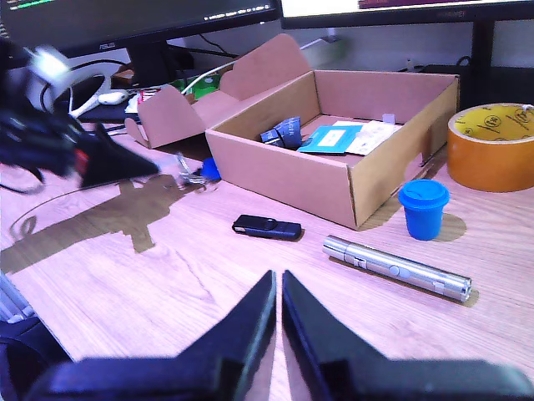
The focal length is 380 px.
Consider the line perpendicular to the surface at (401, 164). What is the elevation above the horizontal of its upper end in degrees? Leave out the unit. 0
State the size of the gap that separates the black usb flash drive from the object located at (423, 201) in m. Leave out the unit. 0.09
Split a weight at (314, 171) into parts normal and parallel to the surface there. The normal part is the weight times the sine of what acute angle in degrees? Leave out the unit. 1
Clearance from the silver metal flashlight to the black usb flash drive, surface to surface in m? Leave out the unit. 0.04
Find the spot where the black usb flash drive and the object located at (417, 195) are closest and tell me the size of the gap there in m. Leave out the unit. 0.09
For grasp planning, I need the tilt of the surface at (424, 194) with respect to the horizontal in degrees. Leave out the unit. 2
